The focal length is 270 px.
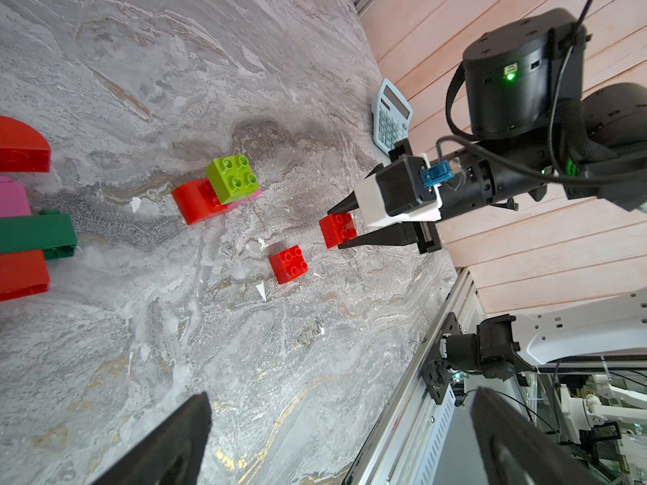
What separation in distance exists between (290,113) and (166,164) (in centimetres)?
19.8

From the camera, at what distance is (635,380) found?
553mm

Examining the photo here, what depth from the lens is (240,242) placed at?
0.953 feet

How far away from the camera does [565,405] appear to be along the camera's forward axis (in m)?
1.024

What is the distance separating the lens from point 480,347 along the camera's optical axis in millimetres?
463

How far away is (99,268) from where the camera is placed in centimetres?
20.9

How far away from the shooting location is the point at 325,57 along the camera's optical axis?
1.663 ft

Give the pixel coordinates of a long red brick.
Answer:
(0,277)

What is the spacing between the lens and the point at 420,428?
0.407 metres

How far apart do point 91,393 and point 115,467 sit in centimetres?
16.5

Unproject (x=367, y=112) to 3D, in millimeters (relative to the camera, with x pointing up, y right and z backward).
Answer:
(253, 94, -566)

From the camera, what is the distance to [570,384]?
1056 millimetres

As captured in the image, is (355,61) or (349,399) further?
(355,61)

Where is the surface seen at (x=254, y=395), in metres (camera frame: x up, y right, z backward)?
(-0.134, -0.063, -0.255)

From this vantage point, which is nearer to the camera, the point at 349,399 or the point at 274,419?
the point at 274,419

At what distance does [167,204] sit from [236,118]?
0.136m

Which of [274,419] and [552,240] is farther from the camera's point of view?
[552,240]

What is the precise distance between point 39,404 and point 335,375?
248 mm
